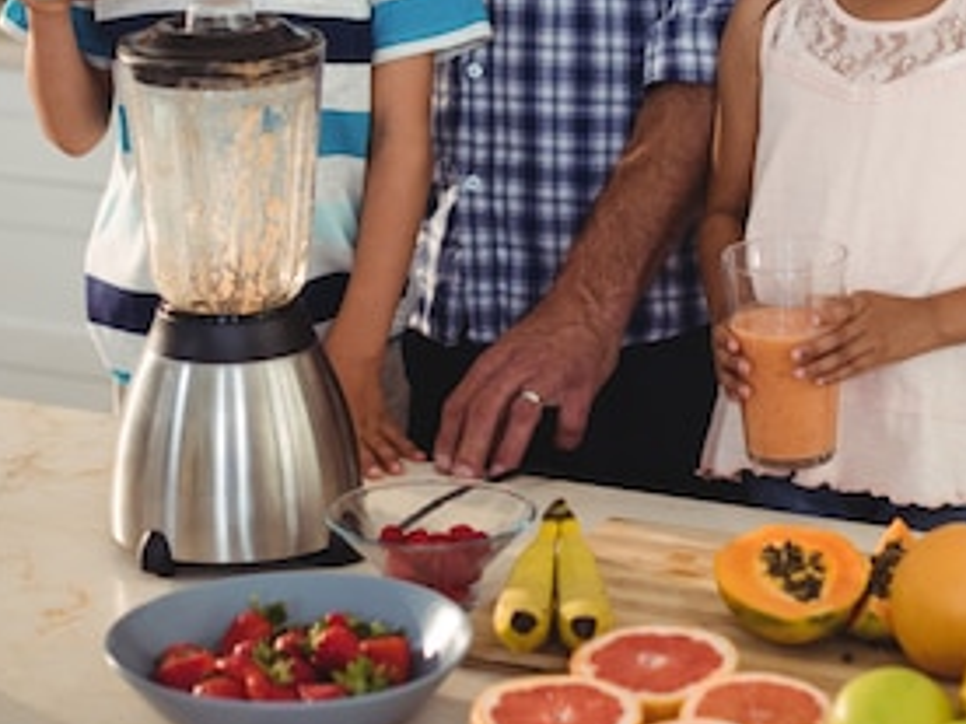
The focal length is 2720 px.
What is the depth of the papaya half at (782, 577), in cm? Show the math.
Opposite edges: (713, 578), (869, 578)
True span ≈ 9.0 cm
Span in pixels = 869 - 713 = 156 px
Depth = focal length × true span / span in pixels = 2720 × 9.0 / 156 = 156.9 cm
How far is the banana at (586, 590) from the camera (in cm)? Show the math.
Opposite edges: (570, 509), (570, 654)
True span ≈ 8.4 cm
Span in pixels = 654 - 509 = 145 px
Depth = focal length × true span / span in pixels = 2720 × 8.4 / 145 = 157.6 cm
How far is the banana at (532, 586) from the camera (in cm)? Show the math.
Opposite edges: (554, 500), (528, 654)
True span ≈ 9.0 cm
Span in pixels = √((554 - 528)² + (654 - 500)²) = 156 px
Depth = focal length × true span / span in pixels = 2720 × 9.0 / 156 = 156.9 cm
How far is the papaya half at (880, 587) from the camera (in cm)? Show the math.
Opposite edges: (902, 521), (864, 641)
True span ≈ 7.3 cm
Span in pixels = √((902 - 864)² + (641 - 521)²) = 126 px
Depth = focal length × true span / span in pixels = 2720 × 7.3 / 126 = 157.6 cm
